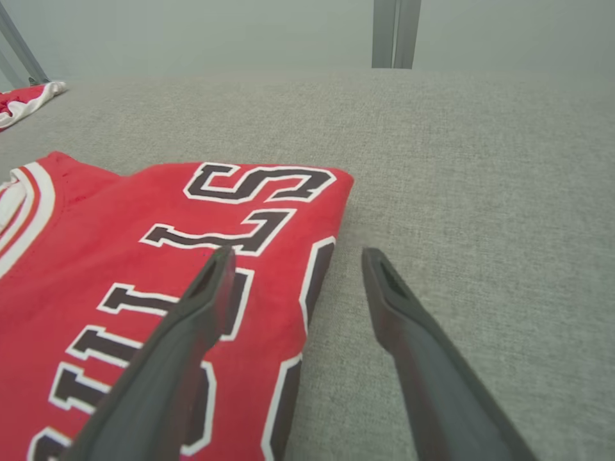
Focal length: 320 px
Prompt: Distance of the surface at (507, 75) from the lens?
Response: ~0.296 m

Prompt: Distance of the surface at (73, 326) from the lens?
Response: ~0.114 m

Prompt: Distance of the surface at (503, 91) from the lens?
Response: ~0.265 m

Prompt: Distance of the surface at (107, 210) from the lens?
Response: ~0.155 m

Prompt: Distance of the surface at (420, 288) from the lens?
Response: ~0.144 m

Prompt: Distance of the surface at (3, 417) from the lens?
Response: ~0.096 m

